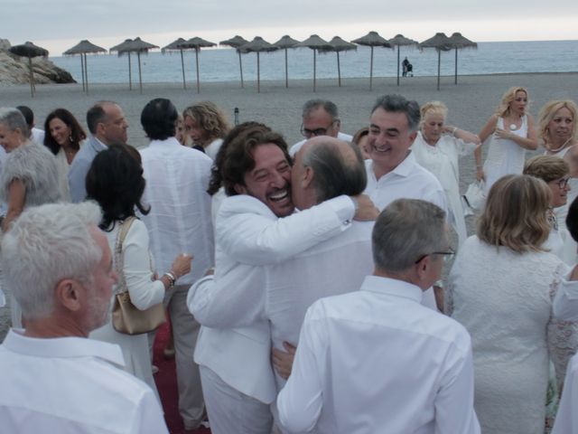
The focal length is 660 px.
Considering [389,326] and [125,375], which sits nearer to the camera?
[125,375]

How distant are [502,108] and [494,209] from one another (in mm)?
4696

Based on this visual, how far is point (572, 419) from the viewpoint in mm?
2184

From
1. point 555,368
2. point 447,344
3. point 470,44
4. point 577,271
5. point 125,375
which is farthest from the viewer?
point 470,44

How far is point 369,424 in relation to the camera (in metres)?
2.15

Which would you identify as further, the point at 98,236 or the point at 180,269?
the point at 180,269

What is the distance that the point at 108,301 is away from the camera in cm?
189

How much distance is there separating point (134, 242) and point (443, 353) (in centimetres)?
183

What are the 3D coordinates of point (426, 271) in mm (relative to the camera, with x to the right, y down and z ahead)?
(446, 177, 2131)

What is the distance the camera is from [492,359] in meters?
2.93

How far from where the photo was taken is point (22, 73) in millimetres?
44406

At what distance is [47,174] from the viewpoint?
13.6 feet

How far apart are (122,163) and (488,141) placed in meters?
13.9

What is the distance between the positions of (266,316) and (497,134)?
542cm

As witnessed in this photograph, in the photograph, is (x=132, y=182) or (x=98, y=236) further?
(x=132, y=182)

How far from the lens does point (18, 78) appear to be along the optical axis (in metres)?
42.9

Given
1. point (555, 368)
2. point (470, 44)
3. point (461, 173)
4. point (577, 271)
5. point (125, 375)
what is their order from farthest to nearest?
point (470, 44)
point (461, 173)
point (555, 368)
point (577, 271)
point (125, 375)

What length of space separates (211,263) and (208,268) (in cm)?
5

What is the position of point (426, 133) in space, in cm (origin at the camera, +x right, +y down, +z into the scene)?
(131, -79, 626)

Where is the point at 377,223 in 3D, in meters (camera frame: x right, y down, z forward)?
(0.29, 0.02, 2.15)

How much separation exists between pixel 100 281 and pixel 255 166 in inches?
37.6

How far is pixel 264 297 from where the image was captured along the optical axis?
252 centimetres

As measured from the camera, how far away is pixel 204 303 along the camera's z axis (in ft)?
8.65
